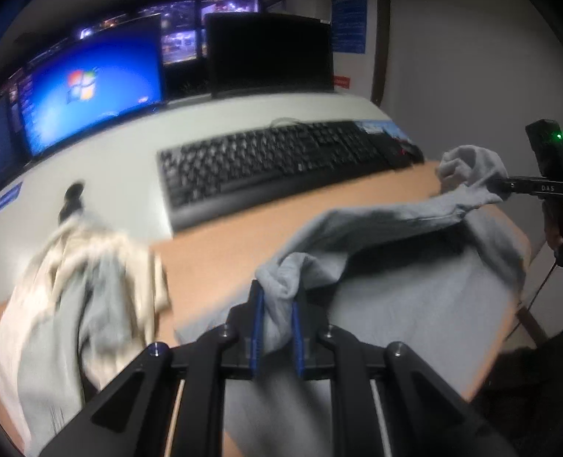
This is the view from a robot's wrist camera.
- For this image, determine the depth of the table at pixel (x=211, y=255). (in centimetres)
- Roughly 28.0 cm.
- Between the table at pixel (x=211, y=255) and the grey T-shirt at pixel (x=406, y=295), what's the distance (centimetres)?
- Around 23.9 cm, point to point.
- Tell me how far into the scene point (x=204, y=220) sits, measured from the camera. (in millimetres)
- I'd say 314 mm.
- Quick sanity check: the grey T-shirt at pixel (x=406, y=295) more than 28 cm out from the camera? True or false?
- False.
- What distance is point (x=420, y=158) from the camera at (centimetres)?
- Around 51.0 cm.
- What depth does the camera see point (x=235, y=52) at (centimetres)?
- Estimated at 51.8 cm.
